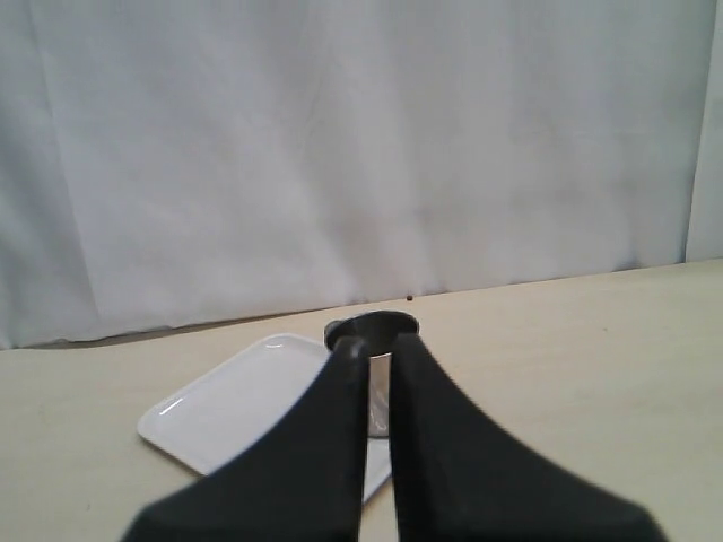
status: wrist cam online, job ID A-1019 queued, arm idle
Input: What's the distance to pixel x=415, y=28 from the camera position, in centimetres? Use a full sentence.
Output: From the viewpoint of this photo, pixel x=415, y=28 is 61.3 cm away.
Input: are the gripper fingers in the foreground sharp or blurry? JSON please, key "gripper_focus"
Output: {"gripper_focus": "blurry"}
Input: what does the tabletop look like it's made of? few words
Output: light wood or wood-effect board
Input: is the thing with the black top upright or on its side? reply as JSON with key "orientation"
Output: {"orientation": "upright"}
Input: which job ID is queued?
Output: The queued job ID is A-1019.
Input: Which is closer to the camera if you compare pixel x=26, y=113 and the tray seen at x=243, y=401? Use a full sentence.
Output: Checking pixel x=26, y=113 against the tray seen at x=243, y=401, the one with less depth is the tray seen at x=243, y=401.
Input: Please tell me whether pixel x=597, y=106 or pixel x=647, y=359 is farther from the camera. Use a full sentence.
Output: Depth comparison of pixel x=597, y=106 and pixel x=647, y=359: the farther is pixel x=597, y=106.
